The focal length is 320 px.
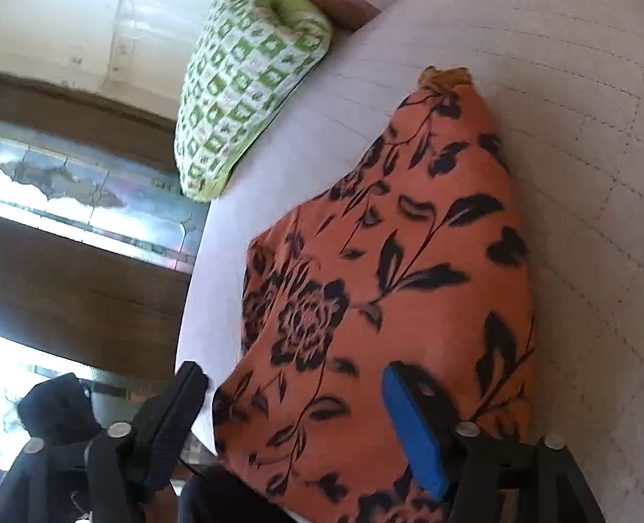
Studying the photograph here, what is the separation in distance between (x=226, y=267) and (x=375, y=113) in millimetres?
336

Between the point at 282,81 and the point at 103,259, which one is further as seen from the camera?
the point at 103,259

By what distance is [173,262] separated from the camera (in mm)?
1115

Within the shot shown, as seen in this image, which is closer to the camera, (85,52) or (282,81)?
(282,81)

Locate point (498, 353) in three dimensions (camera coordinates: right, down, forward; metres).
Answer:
(0.067, 0.033, 0.105)

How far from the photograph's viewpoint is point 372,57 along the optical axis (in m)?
0.350

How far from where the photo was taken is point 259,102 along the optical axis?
0.504 m

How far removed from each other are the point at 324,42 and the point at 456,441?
540 millimetres

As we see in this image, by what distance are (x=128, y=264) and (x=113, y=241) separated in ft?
0.362

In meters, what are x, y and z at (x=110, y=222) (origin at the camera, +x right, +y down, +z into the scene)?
(-0.757, -0.153, 0.983)

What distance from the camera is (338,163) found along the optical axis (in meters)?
0.326

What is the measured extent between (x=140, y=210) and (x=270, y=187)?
31.62 inches

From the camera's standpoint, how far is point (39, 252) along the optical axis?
2.649 ft

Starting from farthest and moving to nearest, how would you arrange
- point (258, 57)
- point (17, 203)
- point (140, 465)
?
point (17, 203) > point (258, 57) > point (140, 465)

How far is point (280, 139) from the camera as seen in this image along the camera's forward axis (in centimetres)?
50.4

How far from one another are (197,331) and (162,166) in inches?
30.07

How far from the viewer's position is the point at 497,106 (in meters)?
0.181

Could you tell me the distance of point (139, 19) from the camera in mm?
736

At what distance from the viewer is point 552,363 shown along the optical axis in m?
0.115

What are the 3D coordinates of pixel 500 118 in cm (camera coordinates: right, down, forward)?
(12.2, -9.6, 17.8)

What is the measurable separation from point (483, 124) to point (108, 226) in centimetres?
119.4

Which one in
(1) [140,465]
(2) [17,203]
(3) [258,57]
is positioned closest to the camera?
(1) [140,465]

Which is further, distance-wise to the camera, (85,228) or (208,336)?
(85,228)
